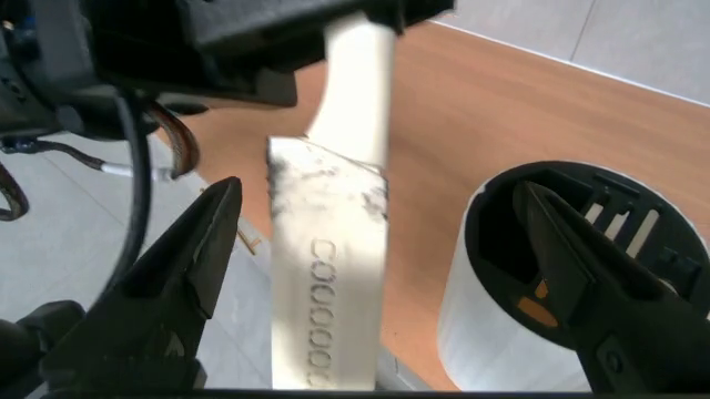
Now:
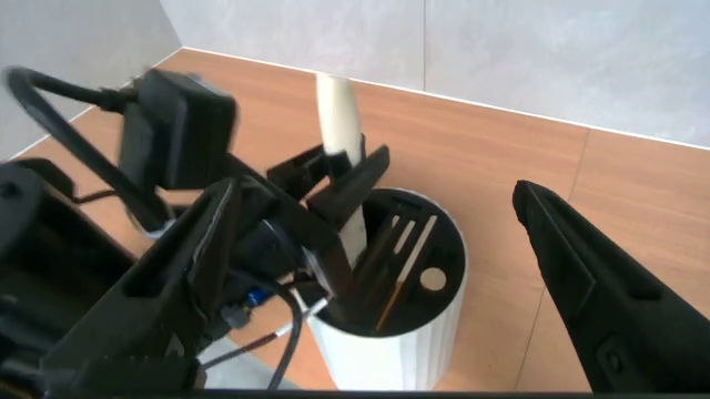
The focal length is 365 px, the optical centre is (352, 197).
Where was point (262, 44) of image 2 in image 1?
out of view
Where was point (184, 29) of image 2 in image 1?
out of view
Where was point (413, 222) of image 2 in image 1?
[626, 212]
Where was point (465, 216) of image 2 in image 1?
hidden
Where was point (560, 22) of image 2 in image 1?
out of view
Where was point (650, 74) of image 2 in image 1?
out of view
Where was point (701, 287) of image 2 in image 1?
out of view
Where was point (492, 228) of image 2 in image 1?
hidden
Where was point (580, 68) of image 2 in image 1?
out of view
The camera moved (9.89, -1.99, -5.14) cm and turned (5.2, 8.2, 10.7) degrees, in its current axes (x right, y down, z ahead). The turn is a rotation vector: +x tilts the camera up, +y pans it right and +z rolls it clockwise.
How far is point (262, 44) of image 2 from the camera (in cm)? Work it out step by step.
Match in image 1: out of view, so can't triangulate
Estimated depth ≈ 91.5 cm
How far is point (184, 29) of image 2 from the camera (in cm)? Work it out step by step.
Match in image 1: out of view, so can't triangulate
Estimated depth ≈ 101.9 cm
